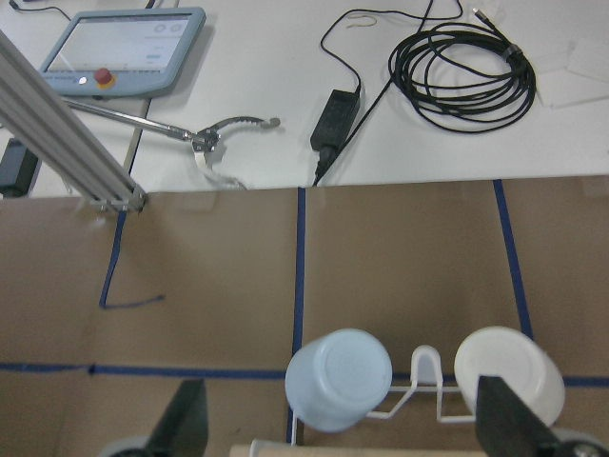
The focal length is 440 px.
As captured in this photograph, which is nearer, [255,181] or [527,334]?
[527,334]

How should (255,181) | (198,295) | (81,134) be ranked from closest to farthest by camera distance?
(81,134) → (198,295) → (255,181)

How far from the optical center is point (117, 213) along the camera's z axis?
59.2 cm

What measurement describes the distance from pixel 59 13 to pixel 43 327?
75.4 cm

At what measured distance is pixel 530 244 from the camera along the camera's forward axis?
490 millimetres

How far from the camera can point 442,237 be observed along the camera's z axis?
20.04 inches

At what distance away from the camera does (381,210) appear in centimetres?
53.7

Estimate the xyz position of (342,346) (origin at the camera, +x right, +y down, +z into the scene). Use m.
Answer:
(0.025, 0.083, 0.314)

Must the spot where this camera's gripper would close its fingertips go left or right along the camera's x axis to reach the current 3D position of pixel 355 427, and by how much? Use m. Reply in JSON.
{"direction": "right", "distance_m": 0.036}

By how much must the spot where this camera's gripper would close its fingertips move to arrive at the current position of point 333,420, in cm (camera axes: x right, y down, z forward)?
(0.8, 8.1, 16.0)

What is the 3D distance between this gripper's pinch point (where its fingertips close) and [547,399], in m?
0.229

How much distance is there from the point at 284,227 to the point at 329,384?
0.895 ft

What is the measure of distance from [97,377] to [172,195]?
239mm

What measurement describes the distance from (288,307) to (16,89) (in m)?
0.340

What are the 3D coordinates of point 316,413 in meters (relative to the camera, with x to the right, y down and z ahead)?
(0.007, 0.137, 0.327)

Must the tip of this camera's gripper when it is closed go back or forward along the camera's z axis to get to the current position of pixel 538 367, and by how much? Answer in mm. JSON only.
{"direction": "forward", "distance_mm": 148}

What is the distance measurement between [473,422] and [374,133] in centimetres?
42.6

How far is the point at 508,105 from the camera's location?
0.667m

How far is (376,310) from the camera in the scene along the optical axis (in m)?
0.483

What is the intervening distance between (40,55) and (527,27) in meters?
0.922

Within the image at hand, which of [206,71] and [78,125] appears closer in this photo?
[78,125]

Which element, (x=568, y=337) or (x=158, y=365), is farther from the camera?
(x=158, y=365)

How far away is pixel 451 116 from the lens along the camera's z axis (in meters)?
0.674

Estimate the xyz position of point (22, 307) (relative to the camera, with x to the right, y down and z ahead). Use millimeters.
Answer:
(-357, 99, 553)

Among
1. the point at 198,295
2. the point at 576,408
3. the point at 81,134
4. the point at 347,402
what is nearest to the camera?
the point at 347,402

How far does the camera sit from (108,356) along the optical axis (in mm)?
506

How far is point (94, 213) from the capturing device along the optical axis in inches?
23.63
